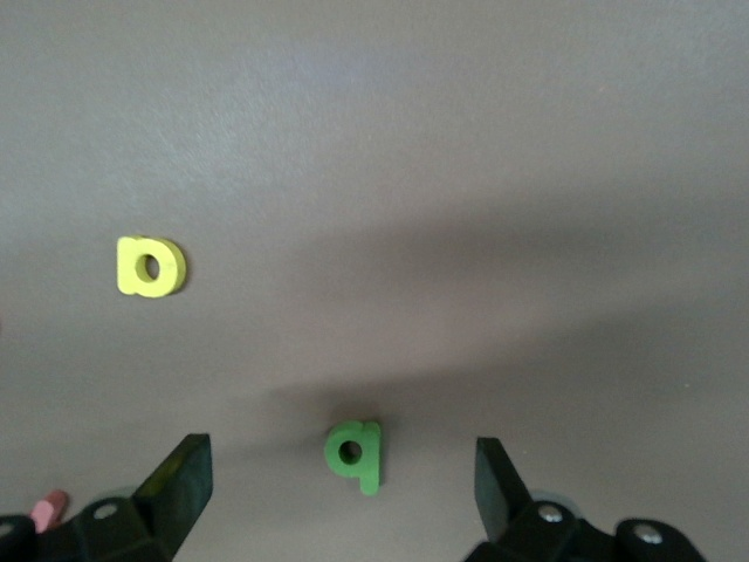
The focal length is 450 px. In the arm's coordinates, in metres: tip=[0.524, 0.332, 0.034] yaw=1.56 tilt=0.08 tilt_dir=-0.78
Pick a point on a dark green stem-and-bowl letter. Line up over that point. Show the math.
Dark green stem-and-bowl letter: pixel (354, 450)
Going straight down, the gripper lands at: (356, 404)
Offset right in the image ≈ -0.002 m
Offset up in the image ≈ -0.022 m
Image right, in the arm's axes = (cos(yaw), sin(yaw)) = (cos(1.56), sin(1.56)) = (0.011, 1.000)
Image up, in the arm's axes = (-sin(yaw), cos(yaw)) = (-1.000, 0.011)
Move = offset right × image right + offset up × image up = -0.002 × (0.011, 1.000) + (-0.022) × (-1.000, 0.011) = (0.022, -0.002) m
New position = tip + move = (0.524, 0.332) + (0.022, -0.002) = (0.546, 0.330) m
Length of the move = √(0.022² + (-0.002)²) = 0.022 m
Lined up to begin with (within 0.02 m)? 0.022 ≥ 0.02, so no
